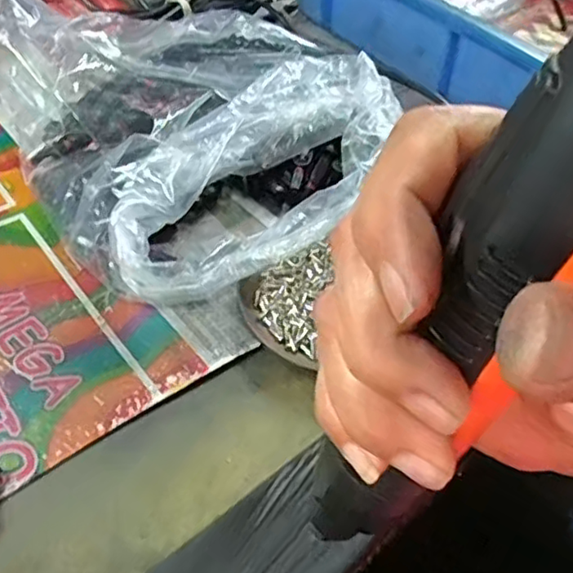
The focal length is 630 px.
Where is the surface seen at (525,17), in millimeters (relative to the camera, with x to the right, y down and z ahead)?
(244, -276, 643)

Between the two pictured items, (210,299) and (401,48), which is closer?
(210,299)

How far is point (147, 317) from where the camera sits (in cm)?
35.2

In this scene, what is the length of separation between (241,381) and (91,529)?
0.097 meters

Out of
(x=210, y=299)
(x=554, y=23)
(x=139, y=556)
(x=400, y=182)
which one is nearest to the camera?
(x=400, y=182)

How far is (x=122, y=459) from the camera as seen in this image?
0.965 ft

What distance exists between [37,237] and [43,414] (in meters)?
0.134

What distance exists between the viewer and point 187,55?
0.475 meters

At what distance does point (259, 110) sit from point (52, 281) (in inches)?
6.69

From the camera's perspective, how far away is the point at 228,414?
1.022 feet

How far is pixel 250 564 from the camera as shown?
0.254 m

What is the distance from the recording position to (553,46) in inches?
23.63

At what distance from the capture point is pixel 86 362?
1.089ft

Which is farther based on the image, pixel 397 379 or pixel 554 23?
pixel 554 23

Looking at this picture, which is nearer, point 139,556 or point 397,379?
point 397,379

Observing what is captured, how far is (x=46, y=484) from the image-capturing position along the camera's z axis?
284 millimetres

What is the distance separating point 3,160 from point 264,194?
19.3cm

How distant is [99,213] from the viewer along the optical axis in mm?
361

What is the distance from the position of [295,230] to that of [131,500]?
0.548 feet

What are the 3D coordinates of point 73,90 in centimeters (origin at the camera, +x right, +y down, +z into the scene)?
(-14.7, -13.5, 42.7)

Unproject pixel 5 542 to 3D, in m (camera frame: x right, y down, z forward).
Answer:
(-0.120, 0.109, 0.266)

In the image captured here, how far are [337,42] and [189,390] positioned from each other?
410 mm

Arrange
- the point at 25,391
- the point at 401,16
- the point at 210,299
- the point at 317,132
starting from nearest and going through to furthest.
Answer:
the point at 25,391 → the point at 210,299 → the point at 317,132 → the point at 401,16
